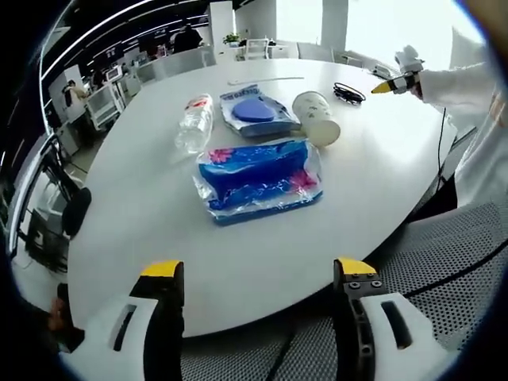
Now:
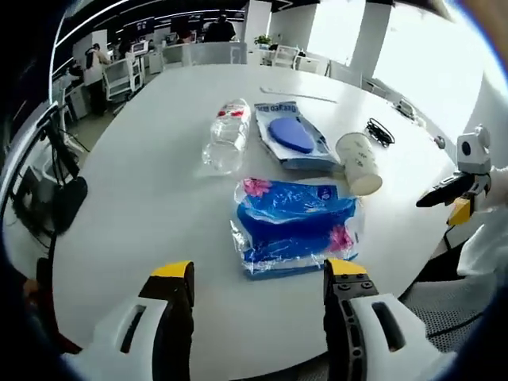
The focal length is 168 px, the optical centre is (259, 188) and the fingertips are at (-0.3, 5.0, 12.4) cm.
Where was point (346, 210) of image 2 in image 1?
[297, 152]
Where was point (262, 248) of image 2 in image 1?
[226, 198]
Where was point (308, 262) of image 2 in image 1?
[271, 204]
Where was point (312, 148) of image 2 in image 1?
[272, 117]
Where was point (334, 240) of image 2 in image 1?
[296, 183]
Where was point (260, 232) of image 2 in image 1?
[221, 183]
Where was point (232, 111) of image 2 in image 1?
[194, 103]
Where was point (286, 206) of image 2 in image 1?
[243, 160]
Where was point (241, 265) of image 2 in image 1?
[208, 213]
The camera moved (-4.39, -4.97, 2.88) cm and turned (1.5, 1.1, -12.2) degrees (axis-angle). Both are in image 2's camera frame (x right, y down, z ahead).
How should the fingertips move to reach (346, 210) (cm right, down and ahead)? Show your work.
Same point in image 1: (297, 152)
Lens distortion: too large to triangulate
Depth by eye ≈ 15.9 cm
Right of the camera ≈ 9.2 cm
Down from the camera ≈ 2.4 cm
Offset = (right, down, depth) - fingertips = (9.2, 2.4, 15.9) - (-0.3, 5.0, 12.4) = (9.5, -2.6, 3.5) cm
Would closing now pinch that exact spot? no
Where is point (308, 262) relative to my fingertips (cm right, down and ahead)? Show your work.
Same point in image 1: (271, 204)
Lens distortion: too large to triangulate
Depth by eye ≈ 15.0 cm
Right of the camera ≈ 4.9 cm
Down from the camera ≈ 7.4 cm
Offset = (right, down, depth) - fingertips = (4.9, 7.4, 15.0) - (-0.3, 5.0, 12.4) = (5.2, 2.4, 2.6) cm
Would closing now pinch that exact spot? no
